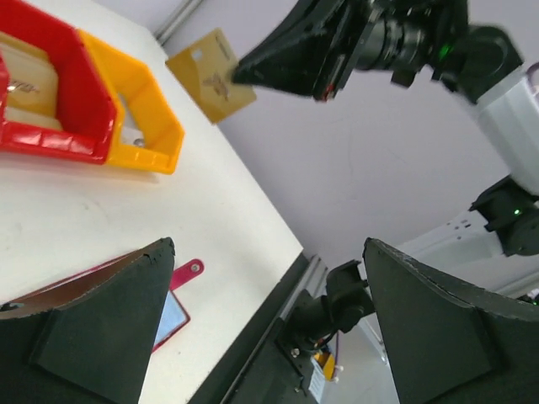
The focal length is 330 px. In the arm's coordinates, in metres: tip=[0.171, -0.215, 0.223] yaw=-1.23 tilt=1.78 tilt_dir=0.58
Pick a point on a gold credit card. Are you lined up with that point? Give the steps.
Gold credit card: at (210, 76)
Going straight down, the gripper lands: below the image
Gap right in the image: about -0.061 m
Gap up in the image: about 0.186 m
Image right, in the arm's axes = (cos(yaw), sin(yaw)) = (cos(-1.23), sin(-1.23)) = (0.334, -0.942)
Image up, in the arm's axes = (-sin(yaw), cos(yaw)) = (0.942, 0.334)
Move = gap right * image right + gap up * image up = -0.061 * (0.334, -0.942) + 0.186 * (0.942, 0.334) = (0.155, 0.120) m
Target = tip + move = (0.171, -0.215) + (0.155, 0.120) = (0.326, -0.095) m
Length of the move = sqrt(0.155^2 + 0.120^2) = 0.196 m
Lined up (within 0.02 m)? 0.196 >= 0.02, so no
